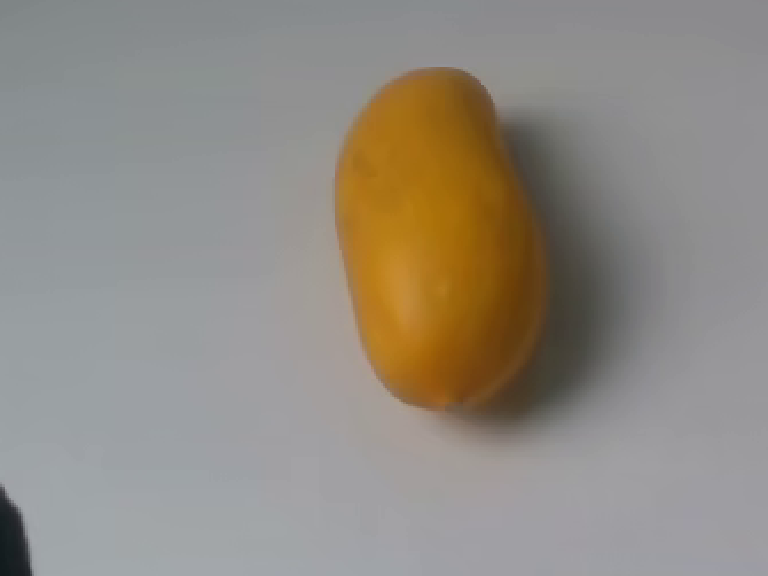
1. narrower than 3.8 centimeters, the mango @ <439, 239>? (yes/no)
No.
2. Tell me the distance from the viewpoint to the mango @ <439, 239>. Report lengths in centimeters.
39.5 centimeters.
